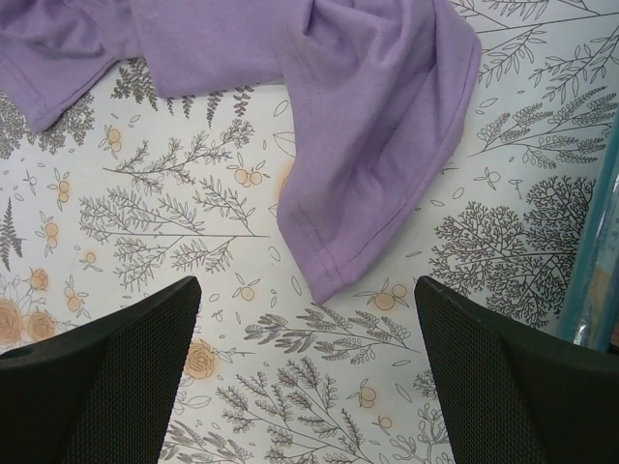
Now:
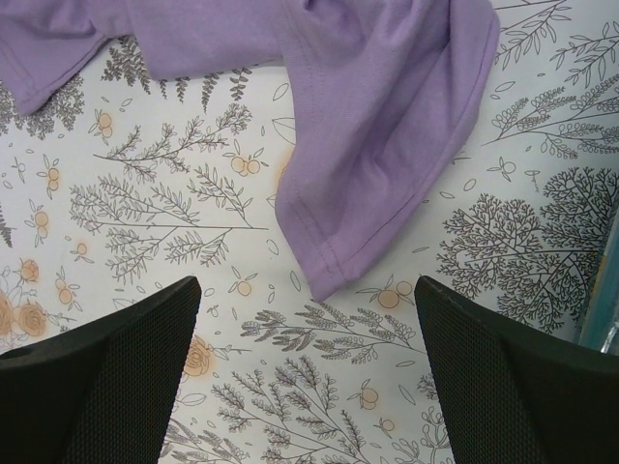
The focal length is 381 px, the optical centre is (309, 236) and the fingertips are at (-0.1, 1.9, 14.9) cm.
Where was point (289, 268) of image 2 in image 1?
[290, 273]
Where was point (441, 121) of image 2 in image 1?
[430, 135]
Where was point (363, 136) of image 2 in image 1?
[358, 149]
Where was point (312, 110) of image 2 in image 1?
[311, 125]
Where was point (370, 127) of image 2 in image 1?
[365, 140]
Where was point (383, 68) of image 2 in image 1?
[376, 87]
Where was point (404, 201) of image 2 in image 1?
[398, 209]
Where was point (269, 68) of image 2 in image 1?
[270, 86]
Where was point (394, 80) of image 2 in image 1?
[386, 98]
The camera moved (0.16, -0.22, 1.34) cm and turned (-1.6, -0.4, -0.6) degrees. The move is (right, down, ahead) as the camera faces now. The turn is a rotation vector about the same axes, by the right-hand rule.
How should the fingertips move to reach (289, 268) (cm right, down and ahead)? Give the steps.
In image 1: (290, 273)
Lens distortion: small
Without the rotation = (290, 273) rotated by (1.6, 0.4, 0.6) degrees = (292, 262)
Parallax in y = 262 - 268 = -6 px, too small to triangulate
Depth: about 22.9 cm
Right of the camera = (x - centre x) * depth / focal length = (289 - 309) * 22.9 / 381 = -1.2 cm
Down from the camera = (y - centre y) * depth / focal length = (268 - 236) * 22.9 / 381 = 1.9 cm
From the fingertips = (right, down, depth) - fingertips = (-1.2, 1.9, 22.9) - (-0.1, 1.9, 14.9) = (-1.1, 0.0, 8.0) cm
Between the fingers? no
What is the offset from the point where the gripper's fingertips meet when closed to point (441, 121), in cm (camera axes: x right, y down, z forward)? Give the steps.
In image 1: (430, 135)
Lens distortion: small
Without the rotation = (430, 135) rotated by (1.6, 0.4, 0.6) degrees = (435, 125)
Parallax in x = 435 - 441 = -6 px, too small to triangulate
Depth: about 17.5 cm
Right of the camera = (x - centre x) * depth / focal length = (441 - 309) * 17.5 / 381 = 6.1 cm
Down from the camera = (y - centre y) * depth / focal length = (121 - 236) * 17.5 / 381 = -5.3 cm
From the fingertips = (right, down, depth) - fingertips = (6.1, -5.3, 17.5) - (-0.1, 1.9, 14.9) = (6.2, -7.2, 2.6) cm
Between the fingers? no
